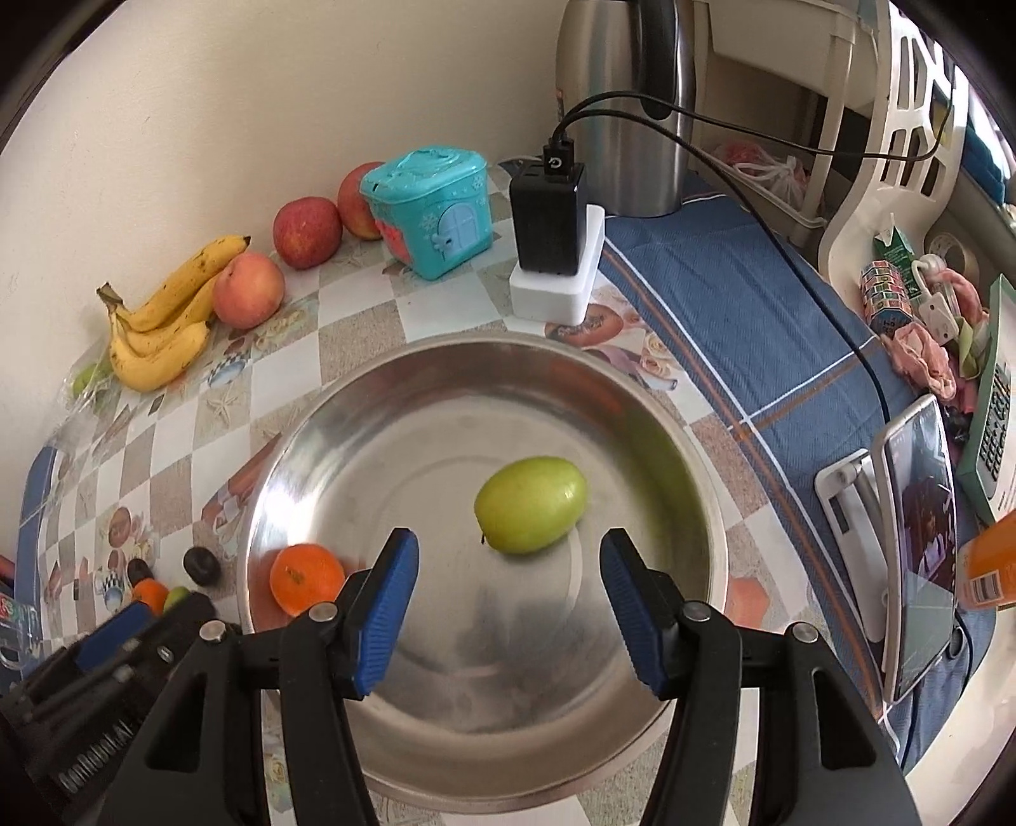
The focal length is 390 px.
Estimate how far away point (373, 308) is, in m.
0.278
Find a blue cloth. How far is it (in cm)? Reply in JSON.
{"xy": [707, 279], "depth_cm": 25.5}
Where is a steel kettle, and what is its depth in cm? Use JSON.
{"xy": [622, 156], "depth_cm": 26.6}
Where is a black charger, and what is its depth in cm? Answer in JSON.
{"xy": [548, 196], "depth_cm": 17.7}
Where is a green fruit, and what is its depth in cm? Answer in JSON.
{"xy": [531, 503], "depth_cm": 15.8}
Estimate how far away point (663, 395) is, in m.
0.212
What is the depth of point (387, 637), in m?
0.083
